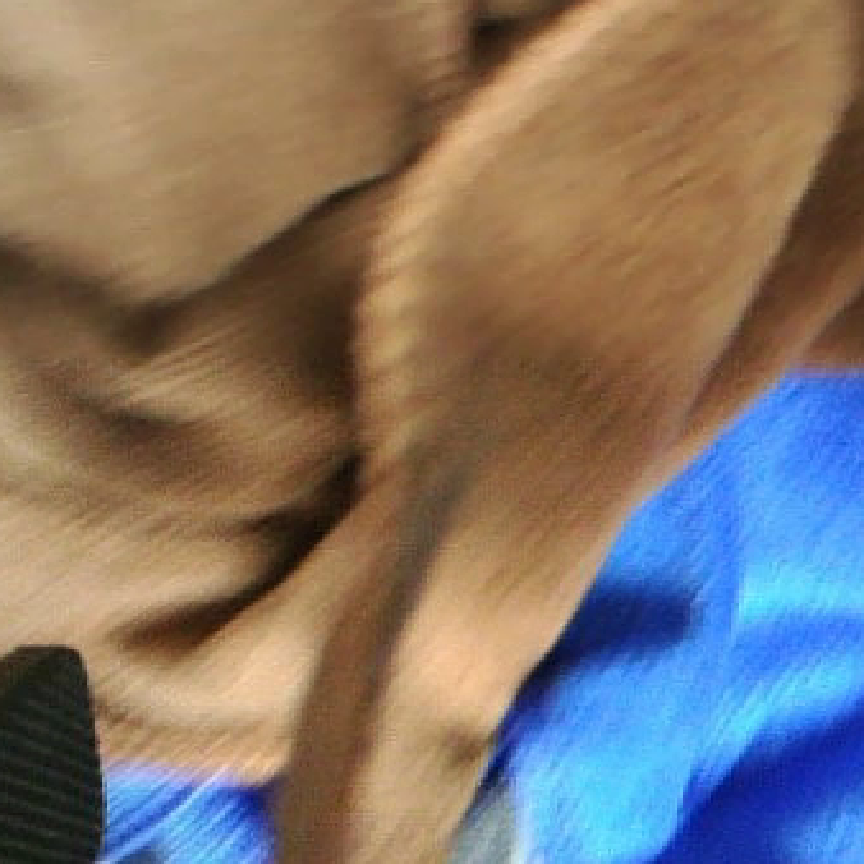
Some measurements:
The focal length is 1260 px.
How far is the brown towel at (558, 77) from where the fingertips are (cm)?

The Euclidean distance from the gripper fingertips to the brown towel at (558, 77) is 6.1 centimetres.

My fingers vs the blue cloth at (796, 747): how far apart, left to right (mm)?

Seen from the wrist camera, the blue cloth at (796, 747) is offset from the fingertips by 26 millimetres to the right.

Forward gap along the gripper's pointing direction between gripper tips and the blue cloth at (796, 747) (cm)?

Along the gripper's pointing direction, the blue cloth at (796, 747) lies ahead of the fingertips by 3.5 centimetres.

